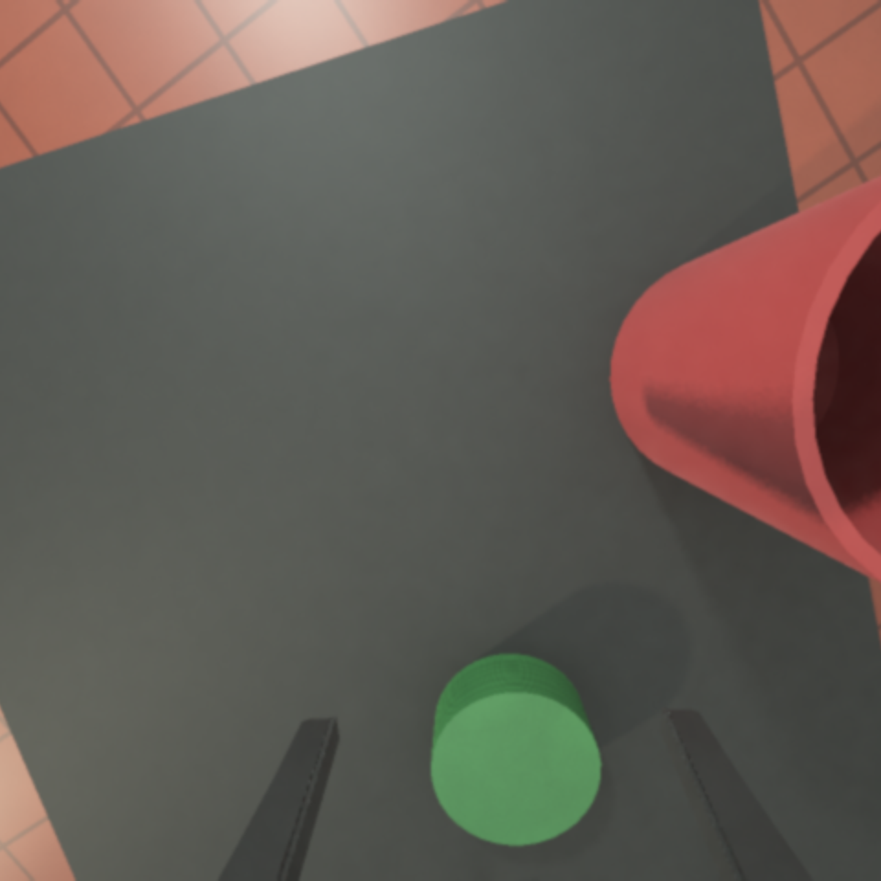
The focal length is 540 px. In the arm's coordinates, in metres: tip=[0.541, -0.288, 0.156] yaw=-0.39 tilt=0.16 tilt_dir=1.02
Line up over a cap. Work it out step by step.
Cap: pixel (512, 751)
Where the gripper would land: (482, 568)
Gap right in the image ≈ 0.006 m
Gap up in the image ≈ -0.055 m
Image right, in the arm's axes = (cos(yaw), sin(yaw)) = (cos(-0.39), sin(-0.39)) = (0.925, -0.380)
Image up, in the arm's axes = (-sin(yaw), cos(yaw)) = (0.380, 0.925)
Move = gap right × image right + gap up × image up = 0.006 × (0.925, -0.380) + (-0.055) × (0.380, 0.925) = (-0.015, -0.053) m
Goal = tip + move = (0.541, -0.288) + (-0.015, -0.053) = (0.526, -0.341) m
Length of the move = √((-0.015)² + (-0.053)²) = 0.055 m
Lined up before the move (within 0.02 m)? 0.055 ≥ 0.02, so no
